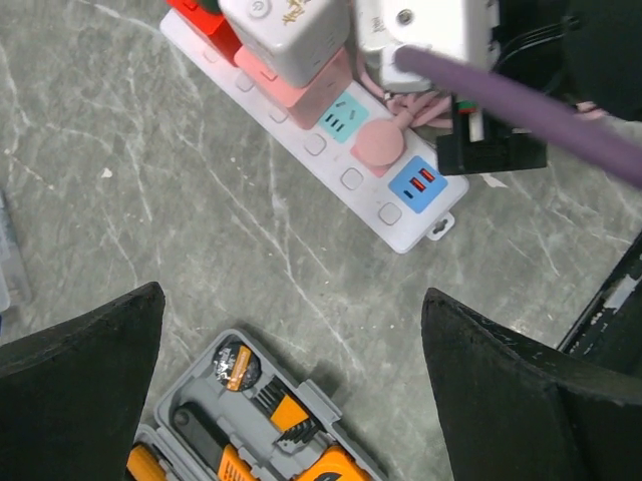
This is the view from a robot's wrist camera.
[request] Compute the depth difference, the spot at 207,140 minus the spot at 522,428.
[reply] 330 millimetres
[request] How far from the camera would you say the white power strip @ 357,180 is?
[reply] 351 millimetres
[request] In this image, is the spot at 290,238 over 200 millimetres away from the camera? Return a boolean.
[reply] true
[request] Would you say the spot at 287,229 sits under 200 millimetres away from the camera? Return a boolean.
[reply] false
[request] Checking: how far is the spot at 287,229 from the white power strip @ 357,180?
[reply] 84 millimetres
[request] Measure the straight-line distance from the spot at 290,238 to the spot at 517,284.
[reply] 195 millimetres
